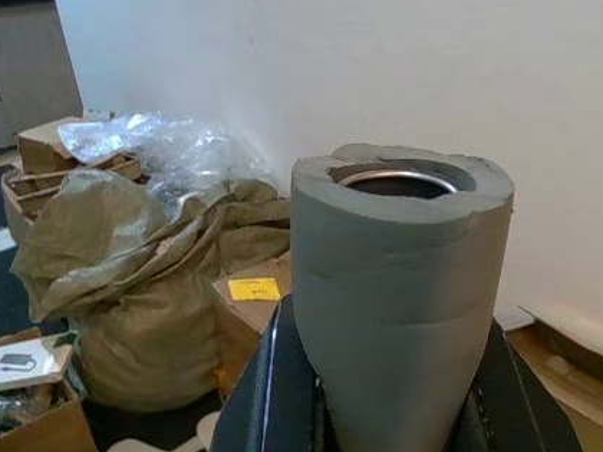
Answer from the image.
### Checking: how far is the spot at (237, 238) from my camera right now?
I'd estimate 47.3 in.

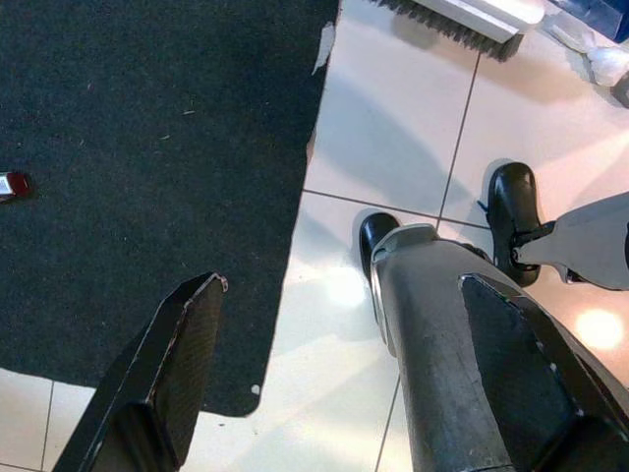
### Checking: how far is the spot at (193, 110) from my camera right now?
I'd estimate 23.6 in.

